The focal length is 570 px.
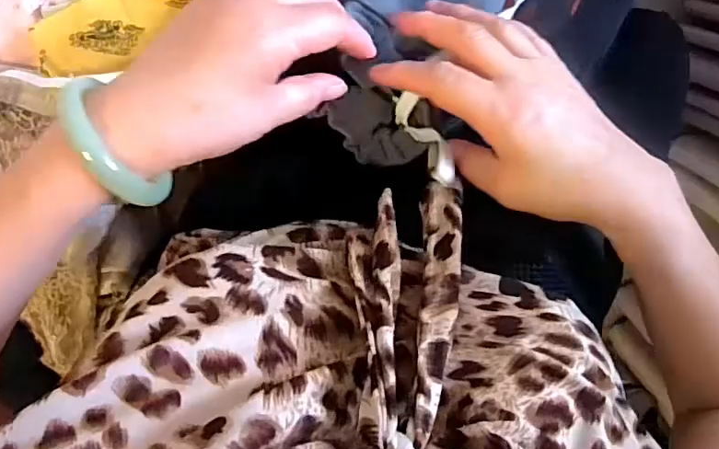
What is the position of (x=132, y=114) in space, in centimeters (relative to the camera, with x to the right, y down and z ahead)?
(-10.4, -4.7, 24.1)

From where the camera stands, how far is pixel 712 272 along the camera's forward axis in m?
0.293

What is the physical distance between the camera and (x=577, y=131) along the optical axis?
0.280m

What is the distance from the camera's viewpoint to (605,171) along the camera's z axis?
27.9 cm

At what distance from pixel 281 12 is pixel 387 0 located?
11.9 cm

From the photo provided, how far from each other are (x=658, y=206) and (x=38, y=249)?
332 millimetres

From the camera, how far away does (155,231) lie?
492mm

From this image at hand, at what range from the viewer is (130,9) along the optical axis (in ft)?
1.254

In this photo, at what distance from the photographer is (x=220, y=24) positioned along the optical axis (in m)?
0.238

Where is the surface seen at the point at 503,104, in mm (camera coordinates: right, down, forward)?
(74, -60, 280)

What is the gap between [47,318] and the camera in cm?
45.4

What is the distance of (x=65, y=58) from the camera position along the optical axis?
0.392 m

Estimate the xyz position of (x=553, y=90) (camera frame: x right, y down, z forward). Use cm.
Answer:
(10.6, -6.9, 28.8)

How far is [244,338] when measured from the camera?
0.790 ft

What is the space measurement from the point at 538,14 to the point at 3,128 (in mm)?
451
